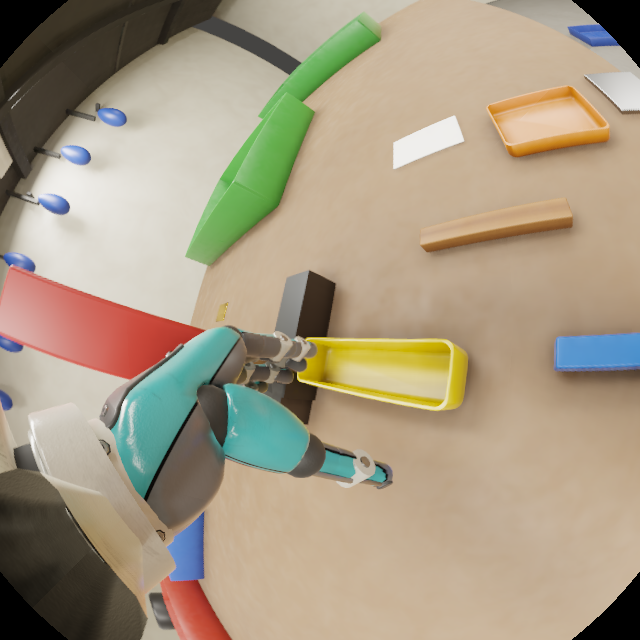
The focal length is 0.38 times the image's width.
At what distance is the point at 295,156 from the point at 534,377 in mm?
825

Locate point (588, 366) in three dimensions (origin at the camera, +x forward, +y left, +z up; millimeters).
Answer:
(88, -174, -30)

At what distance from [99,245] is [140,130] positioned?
4.459 ft

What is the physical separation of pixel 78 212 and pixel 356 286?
100.63 inches

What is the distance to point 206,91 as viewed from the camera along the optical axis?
1.939m

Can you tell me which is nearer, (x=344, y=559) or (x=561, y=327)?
(x=561, y=327)

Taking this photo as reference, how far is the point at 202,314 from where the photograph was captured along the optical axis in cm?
100.2

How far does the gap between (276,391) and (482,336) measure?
0.785 ft

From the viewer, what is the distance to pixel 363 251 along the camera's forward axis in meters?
0.320

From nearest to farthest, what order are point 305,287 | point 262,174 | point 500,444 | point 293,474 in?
point 293,474
point 500,444
point 305,287
point 262,174

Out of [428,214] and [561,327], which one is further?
[428,214]

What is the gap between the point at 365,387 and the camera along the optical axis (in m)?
0.254

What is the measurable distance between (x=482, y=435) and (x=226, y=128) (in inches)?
133.76

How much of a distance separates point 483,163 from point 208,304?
1007 mm

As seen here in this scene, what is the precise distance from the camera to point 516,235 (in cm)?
16.3

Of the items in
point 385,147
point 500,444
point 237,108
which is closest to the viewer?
point 500,444

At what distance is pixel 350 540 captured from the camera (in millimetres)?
198

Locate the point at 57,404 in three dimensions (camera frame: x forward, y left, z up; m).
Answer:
(1.112, 2.209, -0.711)

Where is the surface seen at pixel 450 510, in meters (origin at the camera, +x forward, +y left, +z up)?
(0.143, -0.111, -0.162)

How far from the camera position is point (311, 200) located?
0.488m

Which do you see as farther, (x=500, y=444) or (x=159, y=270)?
(x=159, y=270)

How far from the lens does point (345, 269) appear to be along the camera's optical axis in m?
0.339

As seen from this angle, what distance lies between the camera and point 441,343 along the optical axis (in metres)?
0.165
